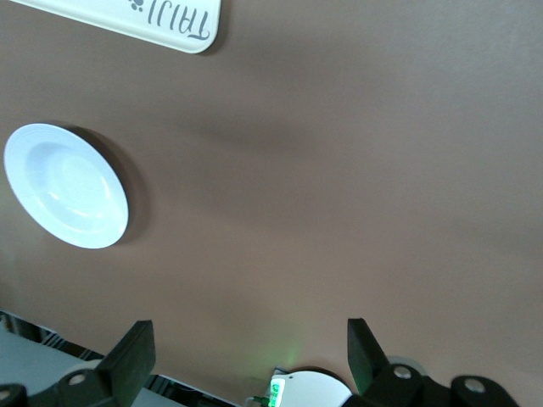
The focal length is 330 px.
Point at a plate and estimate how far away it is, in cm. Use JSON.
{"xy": [64, 184], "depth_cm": 55.1}
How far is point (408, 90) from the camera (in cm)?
36.1
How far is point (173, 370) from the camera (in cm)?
75.7
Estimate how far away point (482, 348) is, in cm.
50.0
